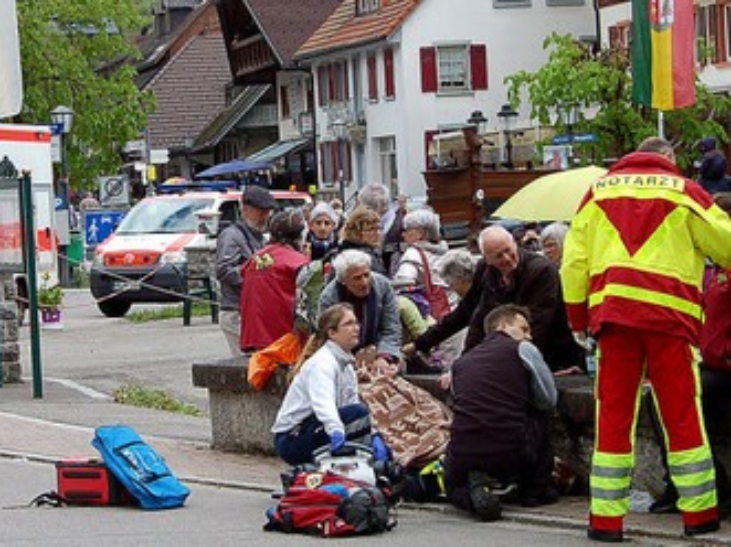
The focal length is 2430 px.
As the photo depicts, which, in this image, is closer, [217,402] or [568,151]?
[217,402]

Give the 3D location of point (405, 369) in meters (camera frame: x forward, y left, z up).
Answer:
(14.03, -0.23, -0.55)

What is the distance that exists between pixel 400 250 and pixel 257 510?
17.4 feet

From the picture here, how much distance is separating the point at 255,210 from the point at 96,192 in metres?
55.4

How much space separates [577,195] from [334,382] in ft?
26.1

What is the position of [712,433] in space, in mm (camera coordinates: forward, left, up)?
(11358, -1618, -747)

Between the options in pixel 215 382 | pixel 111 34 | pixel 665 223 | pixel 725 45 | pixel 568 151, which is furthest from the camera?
pixel 111 34

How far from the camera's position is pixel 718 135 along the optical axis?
46718mm

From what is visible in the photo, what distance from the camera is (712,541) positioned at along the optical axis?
10.6 metres

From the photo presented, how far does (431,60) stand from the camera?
74.0 metres

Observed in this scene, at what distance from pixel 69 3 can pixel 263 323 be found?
4713 cm

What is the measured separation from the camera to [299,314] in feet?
48.1

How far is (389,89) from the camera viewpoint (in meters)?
75.8

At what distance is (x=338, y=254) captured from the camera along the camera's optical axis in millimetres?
14319

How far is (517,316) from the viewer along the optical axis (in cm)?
1189

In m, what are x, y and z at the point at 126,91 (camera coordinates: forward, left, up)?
(64.86, 6.37, 4.87)

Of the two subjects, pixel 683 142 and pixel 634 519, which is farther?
pixel 683 142

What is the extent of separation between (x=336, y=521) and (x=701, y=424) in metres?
1.78

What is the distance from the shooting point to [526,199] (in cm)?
2038

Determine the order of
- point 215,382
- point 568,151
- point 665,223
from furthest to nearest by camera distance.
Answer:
point 568,151
point 215,382
point 665,223

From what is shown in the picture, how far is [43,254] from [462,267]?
19.7 meters

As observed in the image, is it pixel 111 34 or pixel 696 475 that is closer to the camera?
pixel 696 475

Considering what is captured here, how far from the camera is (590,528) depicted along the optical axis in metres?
10.8
